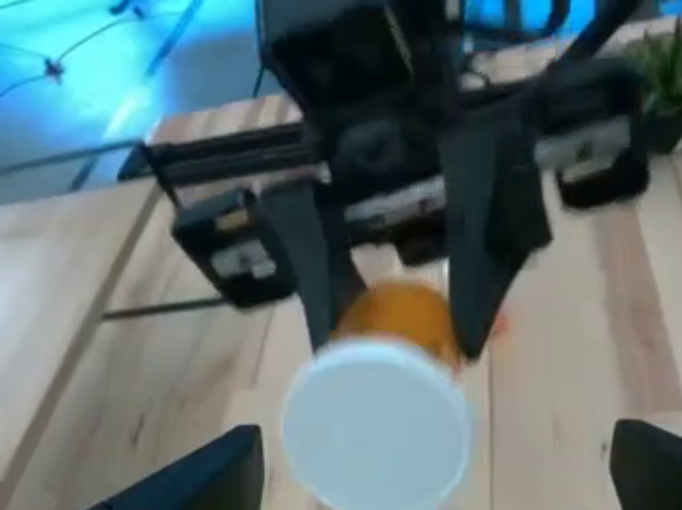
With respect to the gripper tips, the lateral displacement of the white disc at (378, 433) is 1cm left.
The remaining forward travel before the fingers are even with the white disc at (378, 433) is 3cm.
